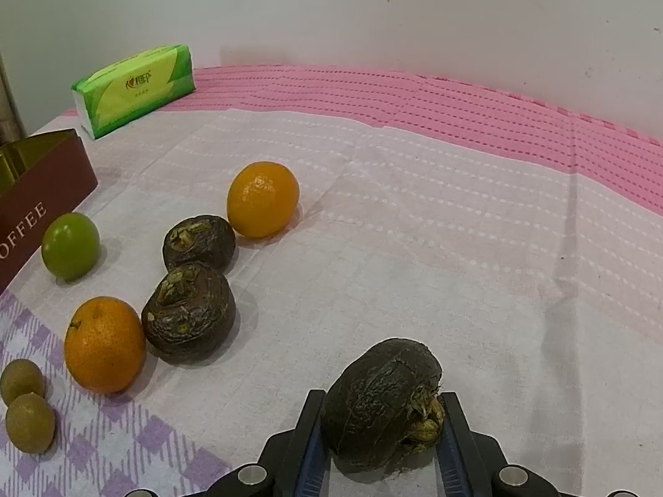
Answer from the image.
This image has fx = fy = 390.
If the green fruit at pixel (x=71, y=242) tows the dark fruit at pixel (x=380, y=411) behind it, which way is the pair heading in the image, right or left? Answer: Left
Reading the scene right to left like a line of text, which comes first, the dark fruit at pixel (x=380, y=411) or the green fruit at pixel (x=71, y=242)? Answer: The dark fruit
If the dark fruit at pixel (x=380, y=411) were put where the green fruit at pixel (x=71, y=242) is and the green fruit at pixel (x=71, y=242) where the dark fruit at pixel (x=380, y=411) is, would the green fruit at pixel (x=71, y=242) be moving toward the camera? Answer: Yes
